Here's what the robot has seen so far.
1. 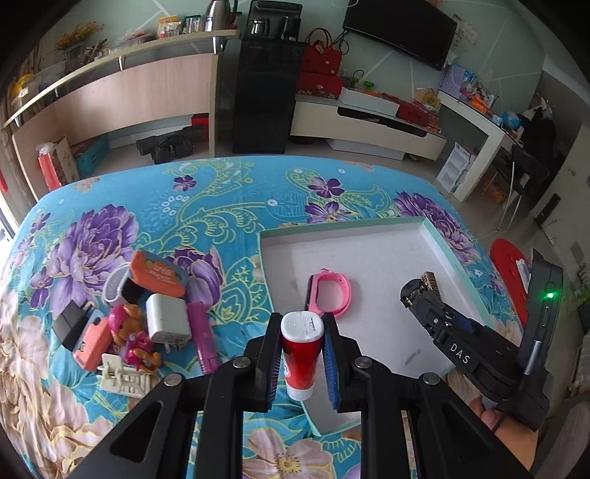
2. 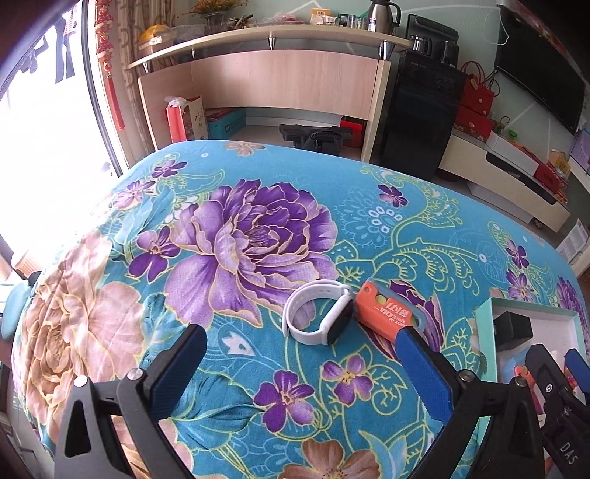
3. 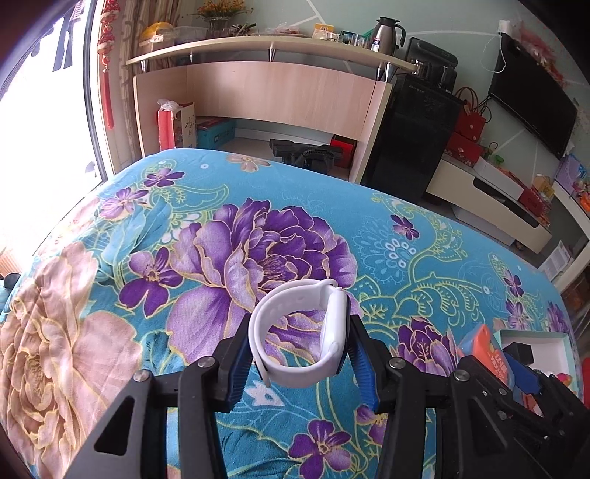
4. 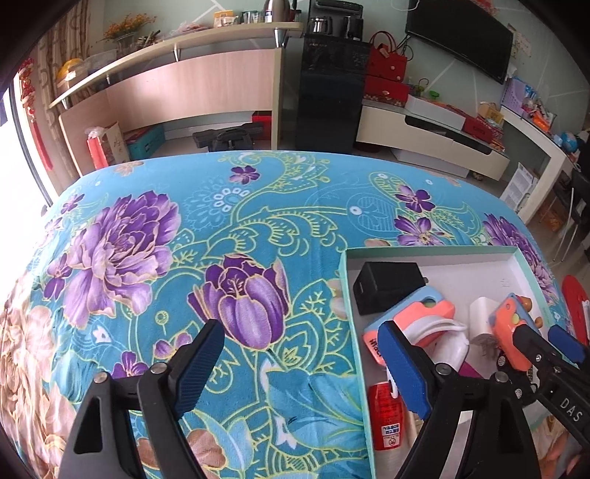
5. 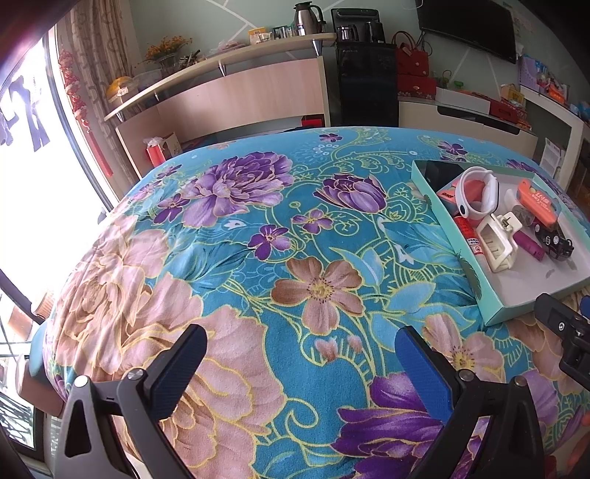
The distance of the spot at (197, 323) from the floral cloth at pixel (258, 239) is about 11 cm.
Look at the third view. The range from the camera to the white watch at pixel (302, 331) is 18 cm.
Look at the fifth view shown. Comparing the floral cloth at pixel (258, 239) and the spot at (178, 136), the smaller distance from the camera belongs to the floral cloth at pixel (258, 239).
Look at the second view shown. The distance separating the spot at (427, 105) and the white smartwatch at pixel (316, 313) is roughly 116 cm.
